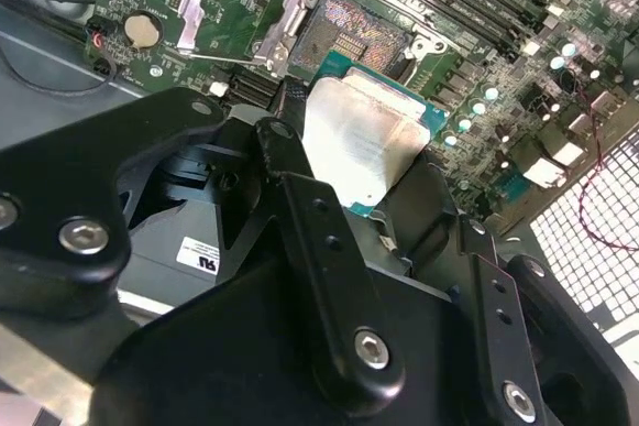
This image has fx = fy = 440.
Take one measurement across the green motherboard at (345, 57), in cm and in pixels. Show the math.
True span ≈ 31.6 cm
Edge pixels: (113, 57), (623, 57)
Span in the image = 623 − 113 = 510 px
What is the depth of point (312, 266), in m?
0.071
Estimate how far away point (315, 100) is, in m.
0.136
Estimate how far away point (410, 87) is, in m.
0.281
